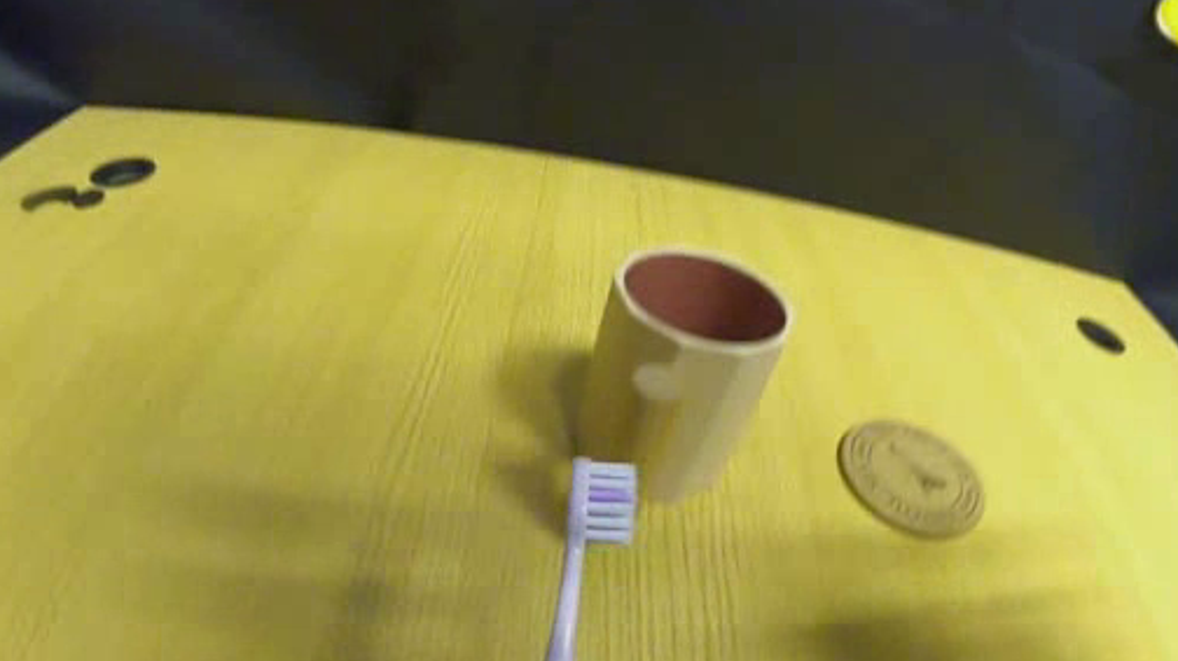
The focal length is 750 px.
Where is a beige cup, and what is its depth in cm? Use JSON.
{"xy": [702, 381], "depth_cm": 28.6}
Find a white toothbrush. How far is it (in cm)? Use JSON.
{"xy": [599, 522], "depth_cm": 16.9}
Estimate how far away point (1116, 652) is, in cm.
28.5
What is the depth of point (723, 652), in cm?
27.4
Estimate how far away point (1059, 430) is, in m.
0.43
